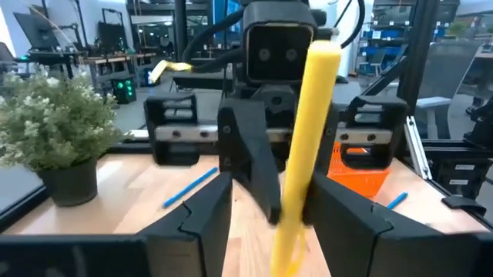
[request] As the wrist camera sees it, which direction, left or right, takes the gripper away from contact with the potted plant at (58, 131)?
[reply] right
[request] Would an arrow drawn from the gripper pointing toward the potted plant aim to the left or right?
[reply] left
